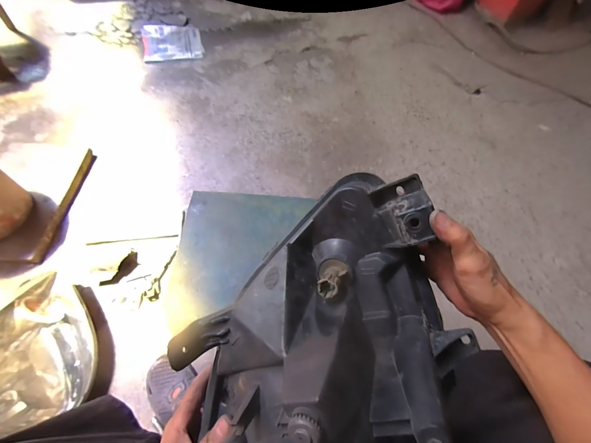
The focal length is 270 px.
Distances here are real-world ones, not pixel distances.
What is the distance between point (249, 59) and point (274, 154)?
2.158ft

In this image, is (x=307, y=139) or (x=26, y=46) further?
(x=26, y=46)

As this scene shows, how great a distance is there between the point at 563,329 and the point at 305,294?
2.959 ft

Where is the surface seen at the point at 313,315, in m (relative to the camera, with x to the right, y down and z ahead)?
(0.017, 0.093, 0.264)

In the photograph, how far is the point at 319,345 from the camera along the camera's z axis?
0.736ft

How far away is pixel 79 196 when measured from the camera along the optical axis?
36.67 inches

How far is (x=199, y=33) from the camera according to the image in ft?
4.820

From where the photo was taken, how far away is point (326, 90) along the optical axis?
125.6cm

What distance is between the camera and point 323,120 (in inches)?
45.05

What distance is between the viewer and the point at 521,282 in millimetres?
838

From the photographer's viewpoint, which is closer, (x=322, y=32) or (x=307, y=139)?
(x=307, y=139)

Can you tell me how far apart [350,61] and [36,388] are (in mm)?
1644

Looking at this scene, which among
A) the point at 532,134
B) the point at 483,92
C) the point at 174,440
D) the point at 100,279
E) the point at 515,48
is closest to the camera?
the point at 174,440

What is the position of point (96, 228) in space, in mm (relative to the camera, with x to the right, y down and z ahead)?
(-719, 26, 959)

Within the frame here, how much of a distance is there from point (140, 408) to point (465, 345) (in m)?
0.706

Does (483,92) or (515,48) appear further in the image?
(515,48)

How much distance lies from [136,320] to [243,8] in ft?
5.935

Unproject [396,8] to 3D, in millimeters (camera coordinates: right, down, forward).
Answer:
(654, -1374, 1718)

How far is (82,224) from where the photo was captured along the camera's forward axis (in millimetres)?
918

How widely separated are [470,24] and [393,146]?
107.0 cm

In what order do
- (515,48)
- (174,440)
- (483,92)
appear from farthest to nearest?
(515,48)
(483,92)
(174,440)

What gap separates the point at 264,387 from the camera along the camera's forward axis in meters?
0.239

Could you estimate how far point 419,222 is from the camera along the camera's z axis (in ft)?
0.866
